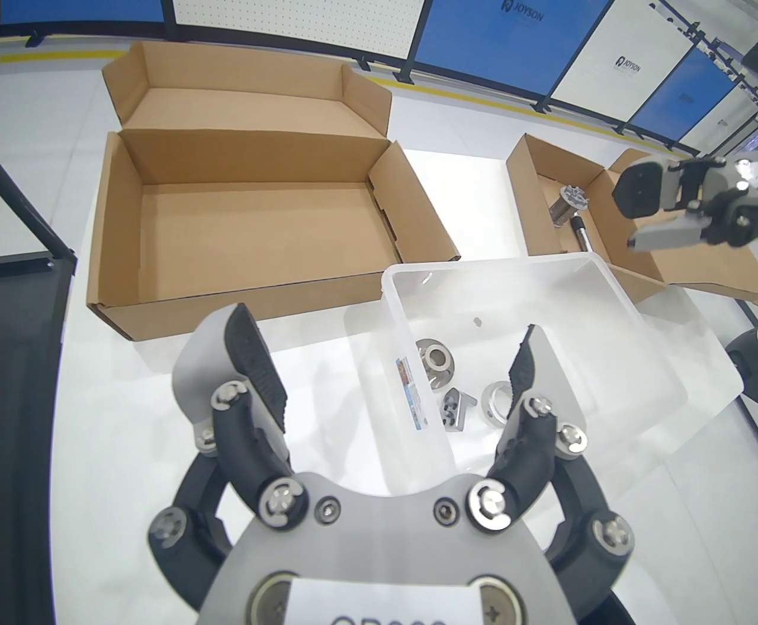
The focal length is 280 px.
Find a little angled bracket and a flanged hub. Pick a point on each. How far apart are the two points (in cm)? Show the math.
Little angled bracket: pixel (456, 405), depth: about 28.9 cm
Flanged hub: pixel (435, 358), depth: about 30.9 cm
Difference in the image plane: about 4.9 cm
Depth difference = 30.9 - 28.9 = 2.0 cm
Straight-line distance = sqrt(difference in the image plane^2 + depth difference^2) = sqrt(4.9^2 + 2.0^2) = 5.3 cm
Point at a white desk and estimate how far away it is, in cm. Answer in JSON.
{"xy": [130, 402], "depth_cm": 23.0}
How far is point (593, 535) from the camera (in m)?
0.06
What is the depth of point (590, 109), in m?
2.30
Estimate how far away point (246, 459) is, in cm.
7.1
